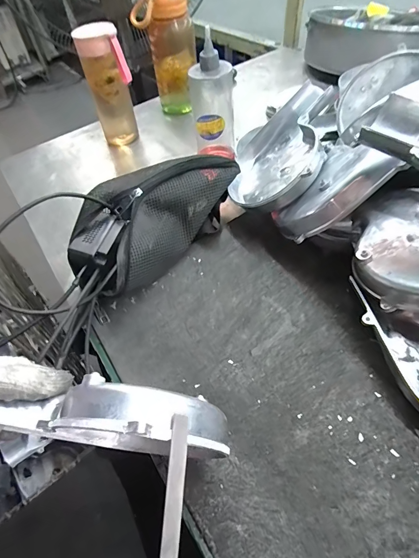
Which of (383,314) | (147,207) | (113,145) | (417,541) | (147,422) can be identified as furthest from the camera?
(113,145)

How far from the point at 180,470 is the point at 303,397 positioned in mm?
189

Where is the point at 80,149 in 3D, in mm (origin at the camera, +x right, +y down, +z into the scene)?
(-271, -271, 687)

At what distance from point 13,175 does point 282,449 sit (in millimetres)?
627

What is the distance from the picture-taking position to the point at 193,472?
31.1 cm

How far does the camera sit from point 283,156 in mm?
499

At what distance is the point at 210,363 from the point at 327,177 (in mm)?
254

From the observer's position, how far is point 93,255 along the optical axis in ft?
1.291

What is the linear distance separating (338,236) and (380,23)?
57.4 cm

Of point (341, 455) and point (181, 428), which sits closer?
point (181, 428)

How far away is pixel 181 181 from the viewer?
0.455 m

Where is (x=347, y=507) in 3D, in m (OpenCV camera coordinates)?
(0.114, 0.191, 0.287)

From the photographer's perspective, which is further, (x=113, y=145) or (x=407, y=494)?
(x=113, y=145)

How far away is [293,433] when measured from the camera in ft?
1.066

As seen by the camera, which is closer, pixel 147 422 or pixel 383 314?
pixel 147 422

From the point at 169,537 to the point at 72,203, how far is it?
0.543 m

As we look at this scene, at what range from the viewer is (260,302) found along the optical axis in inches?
16.57

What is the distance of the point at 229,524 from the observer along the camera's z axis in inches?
11.20

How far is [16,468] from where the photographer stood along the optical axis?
693 mm

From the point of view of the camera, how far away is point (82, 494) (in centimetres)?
38.7

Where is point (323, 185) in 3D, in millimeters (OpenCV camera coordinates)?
(131, -108, 398)

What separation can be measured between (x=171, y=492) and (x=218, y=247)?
1.123 feet

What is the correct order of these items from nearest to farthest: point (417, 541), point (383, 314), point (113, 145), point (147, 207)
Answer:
1. point (417, 541)
2. point (383, 314)
3. point (147, 207)
4. point (113, 145)
